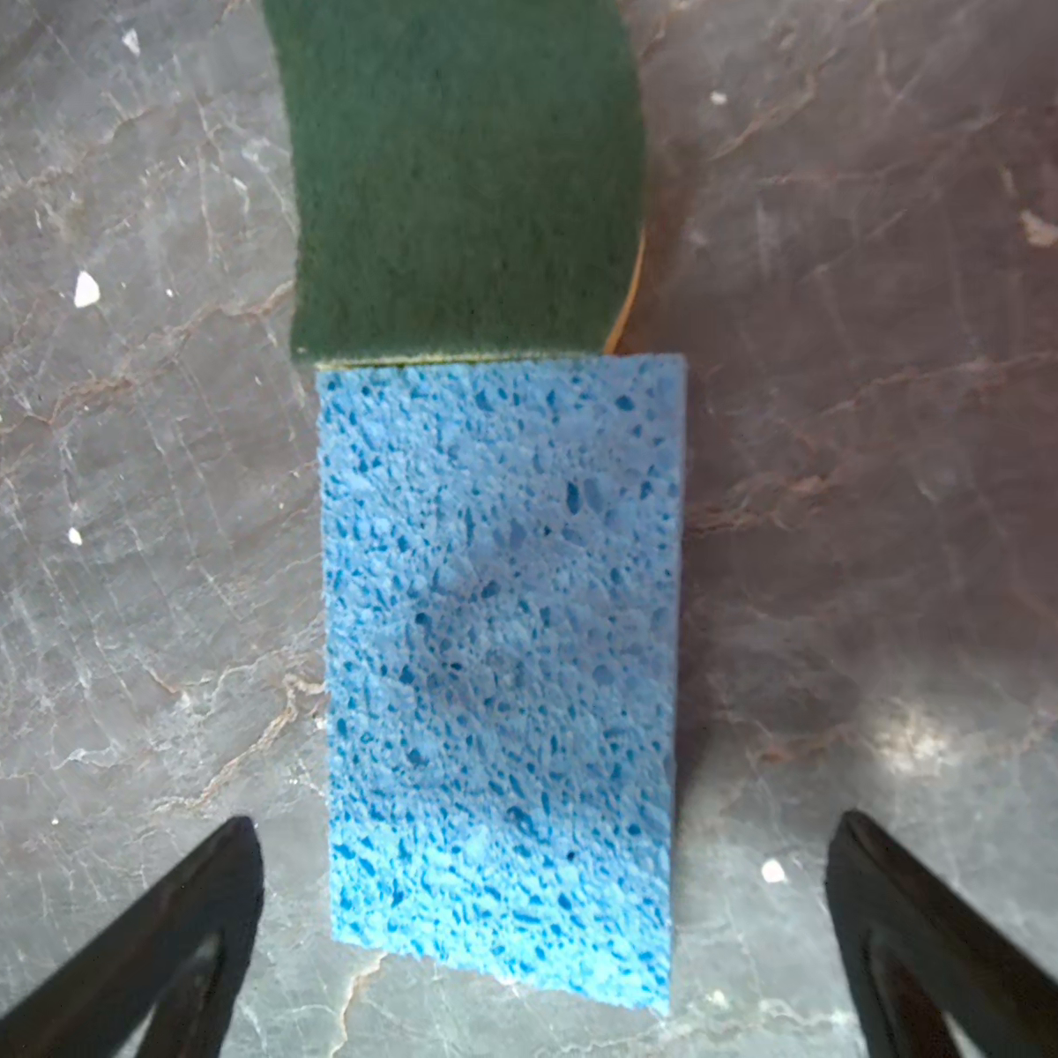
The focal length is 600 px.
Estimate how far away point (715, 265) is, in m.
0.12
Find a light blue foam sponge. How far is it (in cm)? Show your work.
Pixel: (503, 475)
Opposite edges: (328, 683), (674, 683)
Size in the image = 674 - 328 = 346 px
Real size ≈ 7.4 cm
Depth = focal length · real size / size in the image = 600 · 7.4 / 346 = 12.8 cm
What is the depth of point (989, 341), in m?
0.11
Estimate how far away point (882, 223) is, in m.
0.11
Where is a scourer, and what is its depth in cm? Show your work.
Pixel: (462, 108)
Opposite edges: (295, 183), (643, 169)
Size in the image = √((643 - 295)² + (183 - 169)²) = 348 px
Real size ≈ 6.6 cm
Depth = focal length · real size / size in the image = 600 · 6.6 / 348 = 11.4 cm
